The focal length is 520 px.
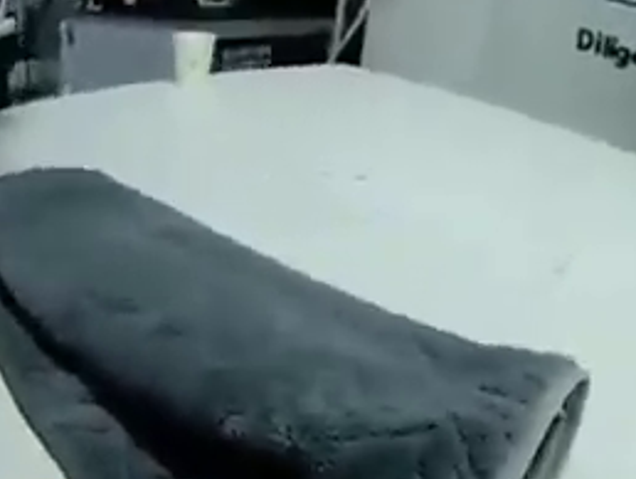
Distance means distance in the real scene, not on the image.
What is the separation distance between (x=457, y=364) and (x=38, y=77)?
4.347 m

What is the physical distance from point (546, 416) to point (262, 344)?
102mm

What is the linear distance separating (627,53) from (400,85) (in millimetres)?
1708

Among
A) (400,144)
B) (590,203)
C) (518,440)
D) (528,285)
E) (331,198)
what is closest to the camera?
(518,440)

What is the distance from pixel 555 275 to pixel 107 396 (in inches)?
12.43

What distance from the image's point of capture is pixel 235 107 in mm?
701

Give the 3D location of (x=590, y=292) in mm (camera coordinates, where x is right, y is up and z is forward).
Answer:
(199, -38, 345)

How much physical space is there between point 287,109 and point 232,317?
0.540 metres

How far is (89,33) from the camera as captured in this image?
7.671ft

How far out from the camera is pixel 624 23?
1.964 meters

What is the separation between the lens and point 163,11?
7.410ft

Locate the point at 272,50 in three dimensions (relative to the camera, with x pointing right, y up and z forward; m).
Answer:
(-0.230, 0.917, 2.423)

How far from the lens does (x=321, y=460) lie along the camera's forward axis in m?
0.133

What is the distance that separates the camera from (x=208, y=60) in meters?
0.793

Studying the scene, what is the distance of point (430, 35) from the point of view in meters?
2.495

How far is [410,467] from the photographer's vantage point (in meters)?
0.129

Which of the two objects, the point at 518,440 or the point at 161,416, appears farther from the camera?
the point at 161,416

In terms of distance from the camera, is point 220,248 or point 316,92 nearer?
point 220,248

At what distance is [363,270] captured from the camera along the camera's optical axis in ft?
1.130

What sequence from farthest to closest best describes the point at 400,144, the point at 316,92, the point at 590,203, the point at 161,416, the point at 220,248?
the point at 316,92 → the point at 400,144 → the point at 590,203 → the point at 220,248 → the point at 161,416

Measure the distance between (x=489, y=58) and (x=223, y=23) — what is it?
1.286 m

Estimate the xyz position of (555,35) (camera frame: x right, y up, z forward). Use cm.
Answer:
(111.5, 99.0, 217.9)
